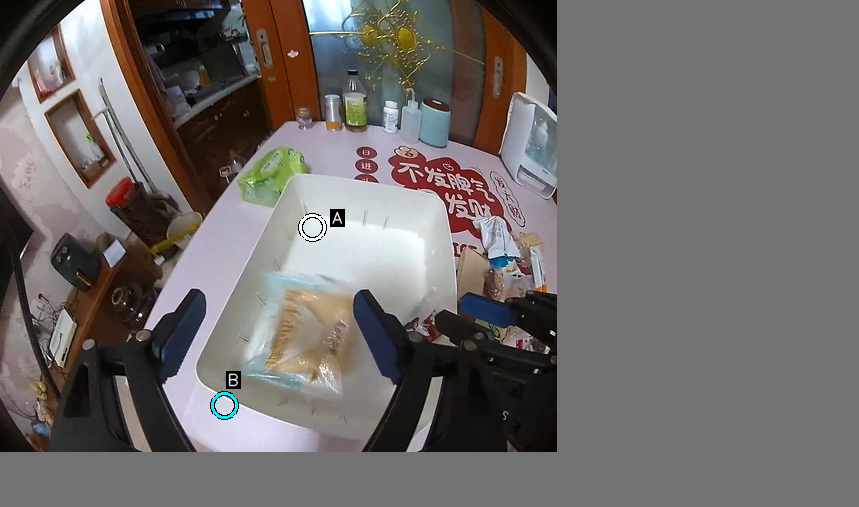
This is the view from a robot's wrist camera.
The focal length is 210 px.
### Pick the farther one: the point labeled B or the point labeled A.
the point labeled A

